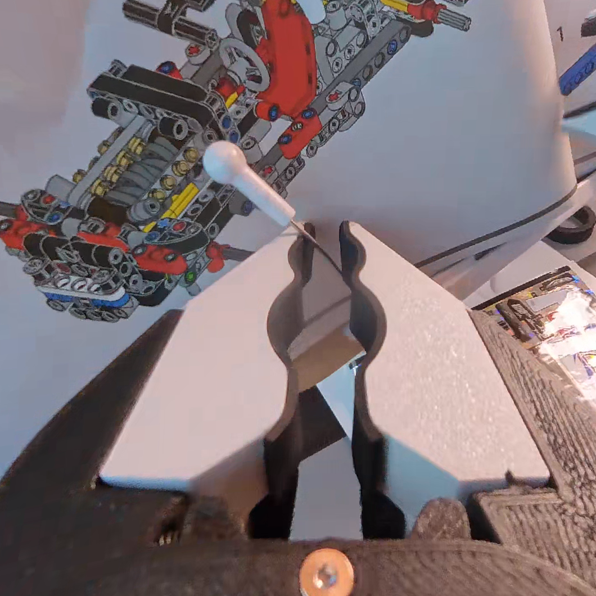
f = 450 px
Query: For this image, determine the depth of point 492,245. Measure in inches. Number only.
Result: 6.7
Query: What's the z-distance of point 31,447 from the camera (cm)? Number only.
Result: 7.3
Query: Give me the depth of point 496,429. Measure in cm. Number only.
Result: 7.1
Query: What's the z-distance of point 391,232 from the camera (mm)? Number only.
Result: 155
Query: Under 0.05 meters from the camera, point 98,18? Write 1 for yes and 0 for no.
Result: 0
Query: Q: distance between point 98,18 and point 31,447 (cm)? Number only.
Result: 10.5
